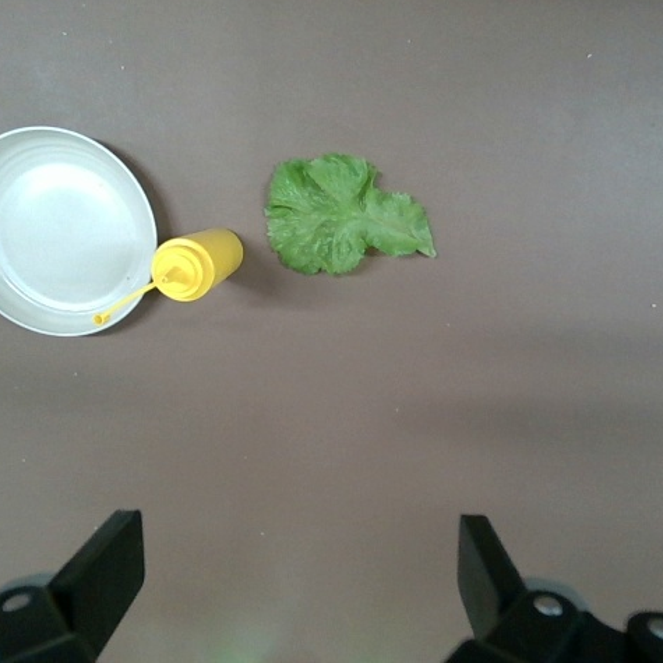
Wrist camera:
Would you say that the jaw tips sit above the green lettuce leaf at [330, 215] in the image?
no
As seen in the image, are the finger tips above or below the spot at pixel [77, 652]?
above
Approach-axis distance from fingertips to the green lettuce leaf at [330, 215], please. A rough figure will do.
37 centimeters
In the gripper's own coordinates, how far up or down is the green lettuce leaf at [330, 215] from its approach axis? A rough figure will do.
up: 13 centimeters
